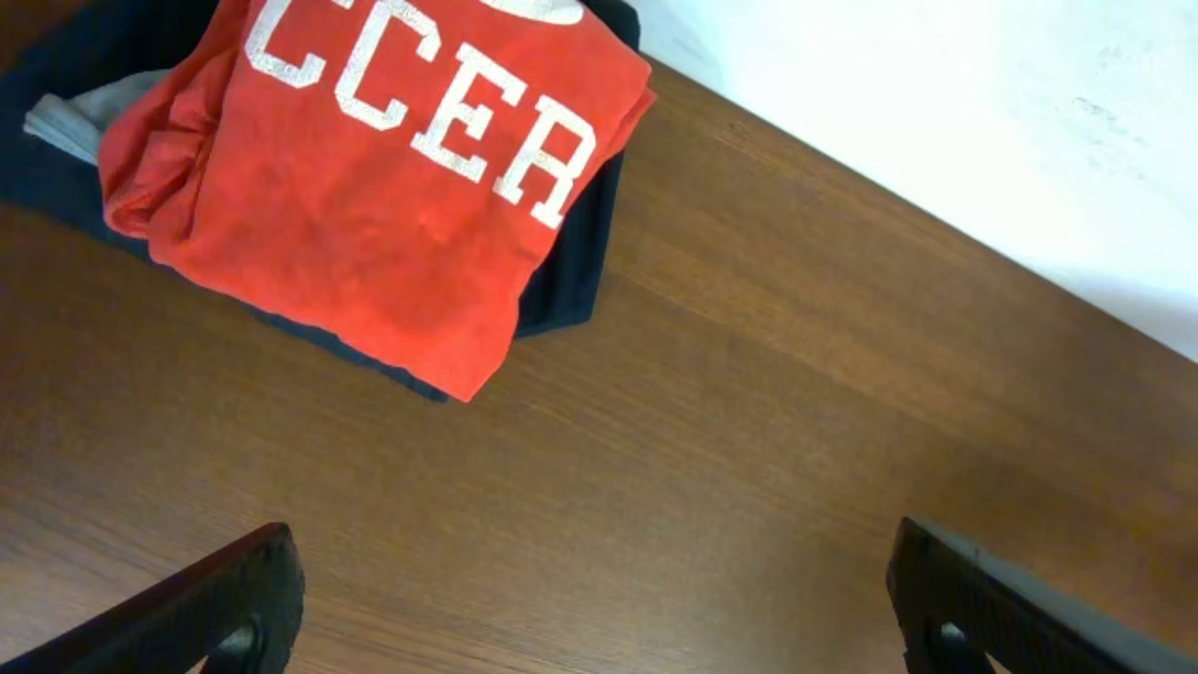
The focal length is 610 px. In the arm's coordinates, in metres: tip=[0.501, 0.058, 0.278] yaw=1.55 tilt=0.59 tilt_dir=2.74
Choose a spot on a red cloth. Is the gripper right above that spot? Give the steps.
Red cloth: pixel (289, 203)
Where the gripper would land: (486, 434)
Error right in the picture ≈ -0.091 m
Error up in the picture ≈ 0.104 m
Picture right, in the arm's axes = (cos(yaw), sin(yaw)) = (cos(1.55), sin(1.55)) = (0.021, 1.000)
Picture up, in the arm's axes = (-sin(yaw), cos(yaw)) = (-1.000, 0.021)
Move = error right · picture right + error up · picture up = -0.091 · (0.021, 1.000) + 0.104 · (-1.000, 0.021) = (-0.106, -0.089) m
Target = tip + move = (0.501, 0.058) + (-0.106, -0.089) = (0.395, -0.031) m
Length of the move = √((-0.106)² + (-0.089)²) = 0.138 m
Lined up (within 0.02 m)? 0.138 ≥ 0.02, so no
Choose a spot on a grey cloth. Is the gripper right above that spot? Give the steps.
Grey cloth: pixel (68, 122)
Where the gripper would land: (486, 434)
Error right in the picture ≈ -0.190 m
Error up in the picture ≈ 0.142 m
Picture right, in the arm's axes = (cos(yaw), sin(yaw)) = (cos(1.55), sin(1.55)) = (0.021, 1.000)
Picture up, in the arm's axes = (-sin(yaw), cos(yaw)) = (-1.000, 0.021)
Move = error right · picture right + error up · picture up = -0.190 · (0.021, 1.000) + 0.142 · (-1.000, 0.021) = (-0.146, -0.187) m
Target = tip + move = (0.501, 0.058) + (-0.146, -0.187) = (0.355, -0.129) m
Length of the move = √((-0.146)² + (-0.187)²) = 0.237 m
Lined up (within 0.02 m)? 0.237 ≥ 0.02, so no
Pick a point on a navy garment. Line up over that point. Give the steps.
Navy garment: pixel (126, 36)
Where the gripper would land: (486, 434)
Error right in the picture ≈ -0.182 m
Error up in the picture ≈ 0.197 m
Picture right, in the arm's axes = (cos(yaw), sin(yaw)) = (cos(1.55), sin(1.55)) = (0.021, 1.000)
Picture up, in the arm's axes = (-sin(yaw), cos(yaw)) = (-1.000, 0.021)
Move = error right · picture right + error up · picture up = -0.182 · (0.021, 1.000) + 0.197 · (-1.000, 0.021) = (-0.201, -0.178) m
Target = tip + move = (0.501, 0.058) + (-0.201, -0.178) = (0.300, -0.120) m
Length of the move = √((-0.201)² + (-0.178)²) = 0.268 m
Lined up already (within 0.02 m)? 0.268 ≥ 0.02, so no
